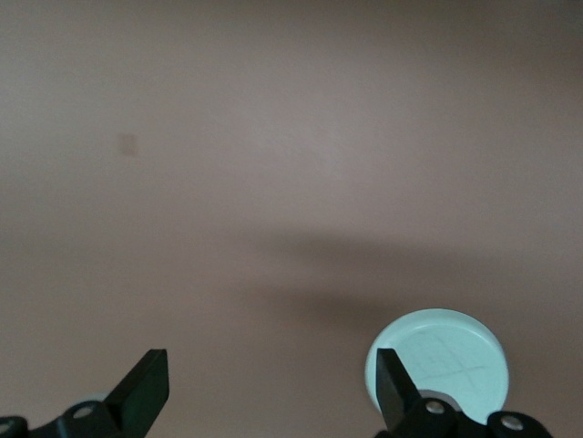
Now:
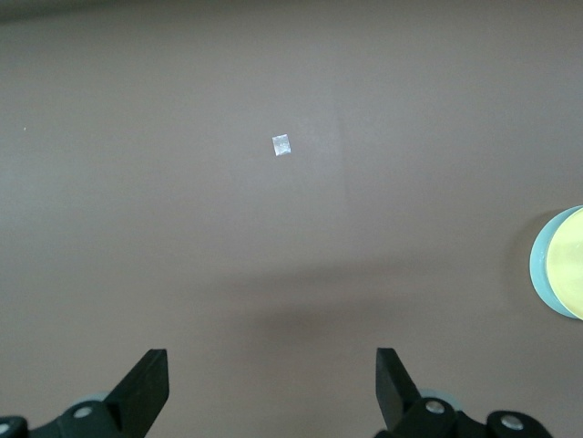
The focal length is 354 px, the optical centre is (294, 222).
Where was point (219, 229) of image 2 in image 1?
[37, 219]
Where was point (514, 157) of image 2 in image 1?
[373, 233]
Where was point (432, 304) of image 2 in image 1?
[244, 366]
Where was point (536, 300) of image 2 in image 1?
[358, 396]
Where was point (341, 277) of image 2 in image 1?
[153, 309]
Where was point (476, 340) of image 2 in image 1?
[283, 419]
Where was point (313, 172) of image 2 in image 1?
[147, 186]
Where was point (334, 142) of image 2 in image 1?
[176, 160]
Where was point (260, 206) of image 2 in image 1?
[84, 208]
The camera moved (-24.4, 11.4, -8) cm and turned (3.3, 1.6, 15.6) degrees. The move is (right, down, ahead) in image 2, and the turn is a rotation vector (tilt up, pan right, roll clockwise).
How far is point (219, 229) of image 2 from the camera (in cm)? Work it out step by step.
Match in image 1: (37, 219)
Lens distortion: small
With the camera's turn undone = (37, 219) rotated by (-3.3, -1.6, -15.6) degrees = (32, 312)
Parallax in x = 32 - 219 = -187 px
Pixels from centre = 32 - 294 = -262 px
Depth = (focal length * move right - pixels from centre * move ahead) / parallax = (354 * (-24.4) - (-262) * (-8)) / (-187) = (-8637.6 - 2096) / (-187) = -10733.6 / (-187) = 57.4 cm
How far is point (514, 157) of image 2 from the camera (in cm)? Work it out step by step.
Match in image 1: (373, 233)
Lens distortion: small
With the camera's turn undone = (373, 233) rotated by (-3.3, -1.6, -15.6) degrees = (366, 233)
Parallax in x = 366 - 514 = -148 px
Pixels from centre = 366 - 294 = 72 px
Depth = (focal length * move right - pixels from centre * move ahead) / parallax = (354 * (-24.4) - 72 * (-8)) / (-148) = (-8637.6 - (-576)) / (-148) = -8061.6 / (-148) = 54.5 cm
